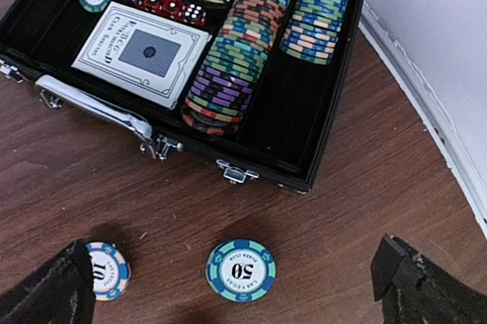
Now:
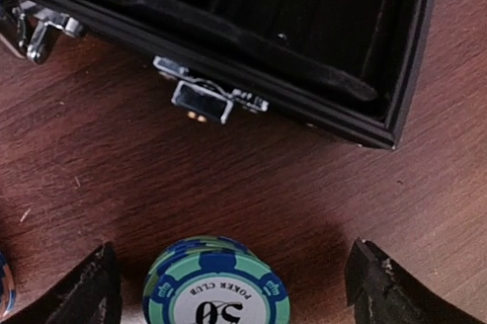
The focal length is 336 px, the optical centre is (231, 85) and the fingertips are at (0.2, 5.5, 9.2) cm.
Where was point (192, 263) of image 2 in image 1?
[230, 245]
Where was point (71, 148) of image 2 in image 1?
[171, 201]
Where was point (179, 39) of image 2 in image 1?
[225, 152]
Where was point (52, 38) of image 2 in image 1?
[170, 151]
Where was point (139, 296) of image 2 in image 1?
[205, 266]
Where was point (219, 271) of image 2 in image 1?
[242, 248]
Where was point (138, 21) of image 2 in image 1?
[208, 145]
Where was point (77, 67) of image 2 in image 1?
[174, 163]
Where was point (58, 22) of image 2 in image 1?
[173, 144]
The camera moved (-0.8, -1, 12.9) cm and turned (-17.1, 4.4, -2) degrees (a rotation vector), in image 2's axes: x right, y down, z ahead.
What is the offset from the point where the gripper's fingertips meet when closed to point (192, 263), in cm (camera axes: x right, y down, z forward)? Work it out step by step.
Match in image 1: (230, 245)
Lens distortion: too large to triangulate
Depth ≈ 8.0 cm
Right of the camera ≈ -1.0 cm
Down from the camera ≈ 4.7 cm
From the fingertips = (right, down, depth) - fingertips = (-1.0, 4.7, 8.0) - (0.2, 5.5, 9.2) = (-1.2, -0.8, -1.2) cm
Would closing now pinch that exact spot? maybe
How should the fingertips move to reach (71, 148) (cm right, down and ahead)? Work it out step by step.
Match in image 1: (171, 201)
Lens distortion: too large to triangulate
Depth ≈ 10.0 cm
Right of the camera ≈ -5.2 cm
Down from the camera ≈ 2.1 cm
From the fingertips = (right, down, depth) - fingertips = (-5.2, 2.1, 10.0) - (0.2, 5.5, 9.2) = (-5.4, -3.4, 0.8) cm
Would closing now pinch that exact spot? no
